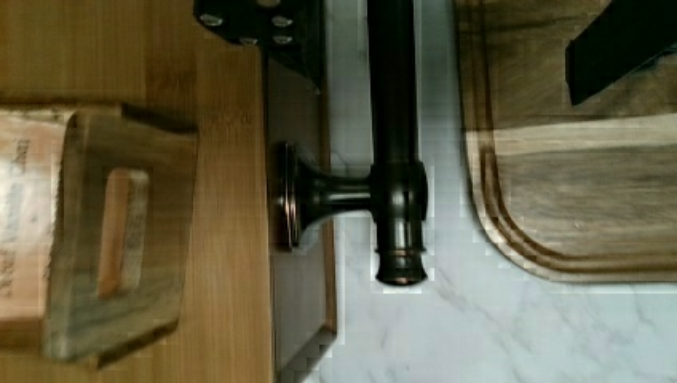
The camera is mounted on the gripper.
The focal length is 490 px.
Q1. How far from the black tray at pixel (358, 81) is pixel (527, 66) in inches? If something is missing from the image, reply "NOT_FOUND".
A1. NOT_FOUND

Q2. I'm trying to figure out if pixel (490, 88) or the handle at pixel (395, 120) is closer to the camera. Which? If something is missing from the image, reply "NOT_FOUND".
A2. the handle at pixel (395, 120)

